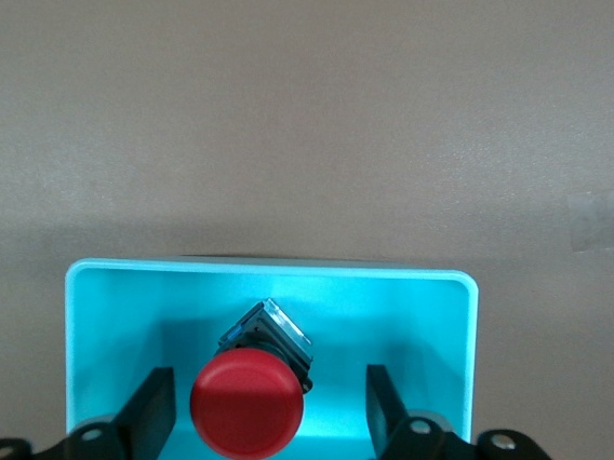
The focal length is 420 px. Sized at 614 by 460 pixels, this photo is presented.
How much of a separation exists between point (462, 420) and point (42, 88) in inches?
9.68

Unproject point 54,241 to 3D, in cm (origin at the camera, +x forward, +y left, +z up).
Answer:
(21.6, 13.3, -0.6)

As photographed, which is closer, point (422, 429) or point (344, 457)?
point (422, 429)

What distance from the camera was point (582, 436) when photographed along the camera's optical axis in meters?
0.219

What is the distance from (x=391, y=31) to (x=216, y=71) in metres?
0.090

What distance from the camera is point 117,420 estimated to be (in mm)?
117

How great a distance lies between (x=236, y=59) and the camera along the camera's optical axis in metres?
0.209

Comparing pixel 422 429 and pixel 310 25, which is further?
pixel 310 25

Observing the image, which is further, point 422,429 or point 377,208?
point 377,208

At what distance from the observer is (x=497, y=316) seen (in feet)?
0.708

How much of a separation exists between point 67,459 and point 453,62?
0.722 feet

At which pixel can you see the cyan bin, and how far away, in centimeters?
[111, 318], 16.8 centimeters

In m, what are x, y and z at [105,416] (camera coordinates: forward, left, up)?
(0.165, 0.081, -0.074)

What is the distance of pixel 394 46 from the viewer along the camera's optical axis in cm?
20.8

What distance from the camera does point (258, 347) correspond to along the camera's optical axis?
0.148m

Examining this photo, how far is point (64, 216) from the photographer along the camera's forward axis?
21.5cm

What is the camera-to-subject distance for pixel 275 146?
8.33 inches

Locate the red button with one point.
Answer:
[247,405]

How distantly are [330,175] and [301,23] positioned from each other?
0.255 feet
